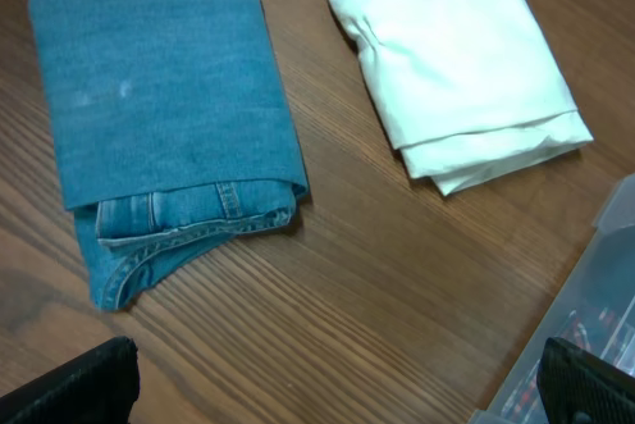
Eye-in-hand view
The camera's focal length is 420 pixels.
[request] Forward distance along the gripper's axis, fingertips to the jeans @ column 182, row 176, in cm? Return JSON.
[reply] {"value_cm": 20.7}
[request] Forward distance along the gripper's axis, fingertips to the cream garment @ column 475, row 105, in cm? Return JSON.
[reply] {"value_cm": 28.3}
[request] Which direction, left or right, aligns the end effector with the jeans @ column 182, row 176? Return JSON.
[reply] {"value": "left"}
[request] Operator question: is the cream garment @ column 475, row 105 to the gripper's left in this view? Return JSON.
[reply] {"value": false}
